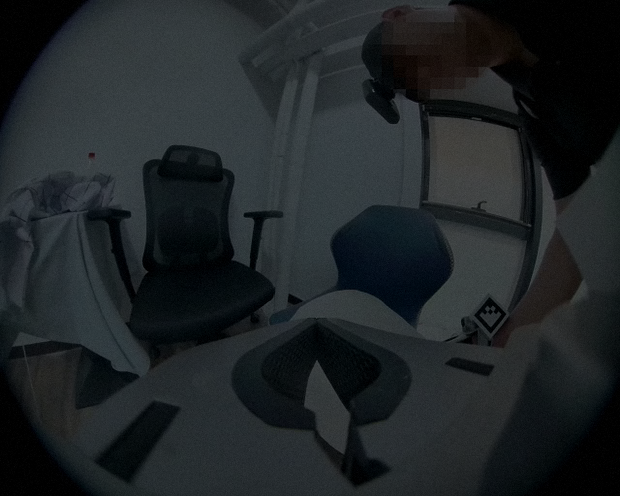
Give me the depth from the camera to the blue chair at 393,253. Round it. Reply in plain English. Estimated at 0.50 m.
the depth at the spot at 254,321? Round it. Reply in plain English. The spot at 254,321 sits about 0.88 m away.
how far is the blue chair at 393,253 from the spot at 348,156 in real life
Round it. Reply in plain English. Looks like 0.64 m.
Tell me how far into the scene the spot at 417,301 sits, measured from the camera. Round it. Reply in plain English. Roughly 0.43 m from the viewpoint.
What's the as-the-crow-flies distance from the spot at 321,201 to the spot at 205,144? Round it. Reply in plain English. My estimate is 0.82 m.
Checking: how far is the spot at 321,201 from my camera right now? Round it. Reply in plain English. 0.91 m, roughly.
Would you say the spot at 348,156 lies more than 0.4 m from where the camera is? Yes.
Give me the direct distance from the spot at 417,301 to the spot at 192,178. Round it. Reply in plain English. 1.15 m or so.
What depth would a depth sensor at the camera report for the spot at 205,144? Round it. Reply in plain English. 0.66 m or so.
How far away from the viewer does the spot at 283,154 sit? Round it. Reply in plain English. Roughly 0.77 m from the viewpoint.
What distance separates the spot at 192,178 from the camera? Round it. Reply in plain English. 0.60 m.
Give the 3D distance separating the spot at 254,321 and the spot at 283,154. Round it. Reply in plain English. Around 1.07 m.
